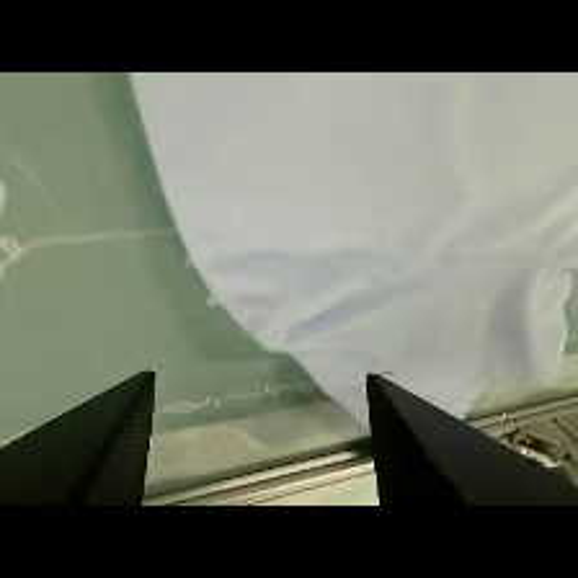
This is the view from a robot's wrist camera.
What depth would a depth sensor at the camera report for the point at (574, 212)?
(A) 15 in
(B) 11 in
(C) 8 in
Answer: A
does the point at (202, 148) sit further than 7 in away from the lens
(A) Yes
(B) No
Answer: A
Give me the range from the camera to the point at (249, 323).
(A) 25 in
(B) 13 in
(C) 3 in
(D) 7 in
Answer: B
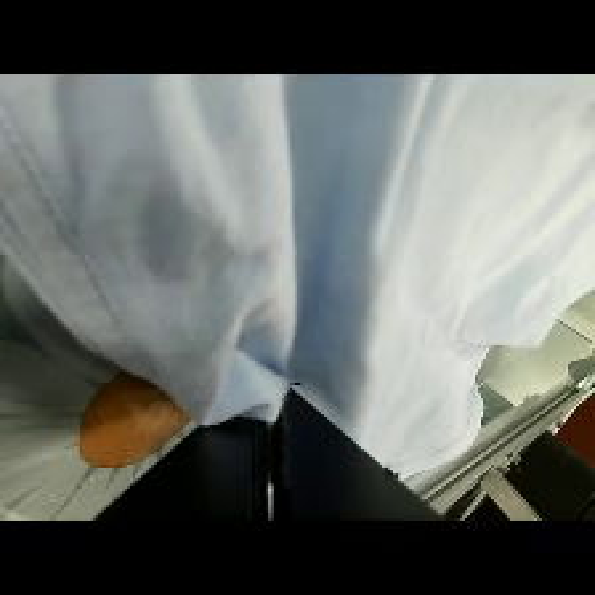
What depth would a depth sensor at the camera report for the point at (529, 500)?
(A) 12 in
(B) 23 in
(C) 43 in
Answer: B
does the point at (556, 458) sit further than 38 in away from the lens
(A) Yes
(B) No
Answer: B
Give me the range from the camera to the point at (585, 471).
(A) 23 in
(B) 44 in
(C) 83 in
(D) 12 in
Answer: A
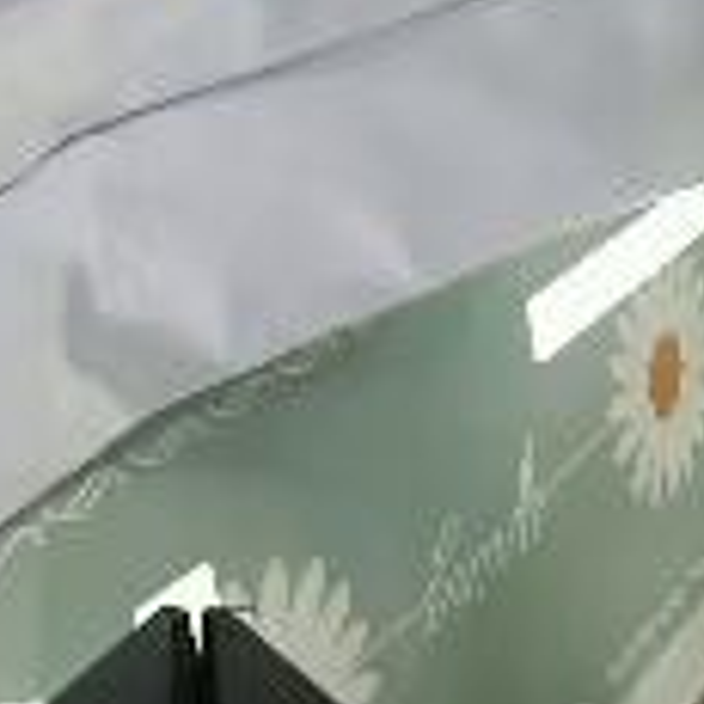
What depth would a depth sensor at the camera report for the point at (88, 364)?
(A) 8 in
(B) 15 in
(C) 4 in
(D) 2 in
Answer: B
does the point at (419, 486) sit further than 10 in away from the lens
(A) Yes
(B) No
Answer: A
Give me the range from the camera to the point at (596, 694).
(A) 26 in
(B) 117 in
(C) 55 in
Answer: A
